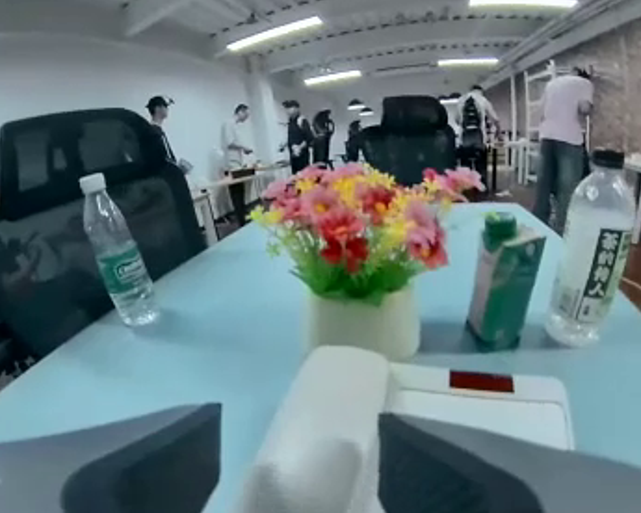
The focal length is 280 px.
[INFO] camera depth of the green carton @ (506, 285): 21.8 cm
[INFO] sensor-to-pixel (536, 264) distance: 20.8 cm
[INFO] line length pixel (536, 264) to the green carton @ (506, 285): 3.1 cm
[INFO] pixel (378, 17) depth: 356.4 cm
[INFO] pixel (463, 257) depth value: 45.2 cm
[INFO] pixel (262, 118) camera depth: 453.1 cm
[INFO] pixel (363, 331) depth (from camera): 22.6 cm
